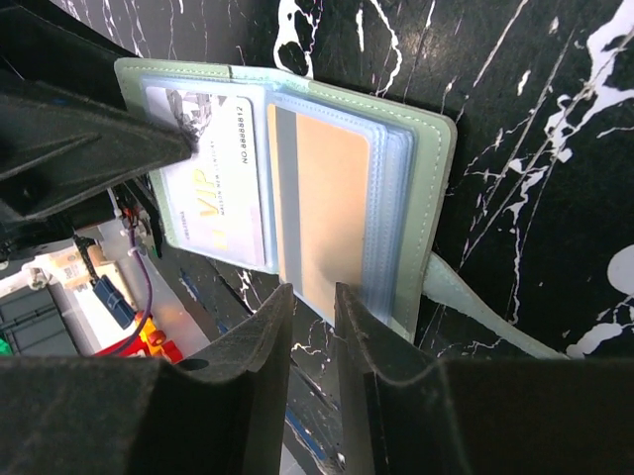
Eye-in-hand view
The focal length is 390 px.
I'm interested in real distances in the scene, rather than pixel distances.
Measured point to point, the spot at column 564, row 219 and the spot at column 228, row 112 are 4.9 inches apart.
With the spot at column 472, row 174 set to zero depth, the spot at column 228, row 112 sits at 2.0 inches.
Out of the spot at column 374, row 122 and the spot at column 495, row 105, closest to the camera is the spot at column 495, row 105.
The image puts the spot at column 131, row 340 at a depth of 24.3 inches.
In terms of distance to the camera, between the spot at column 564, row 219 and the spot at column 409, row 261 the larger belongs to the spot at column 409, row 261.
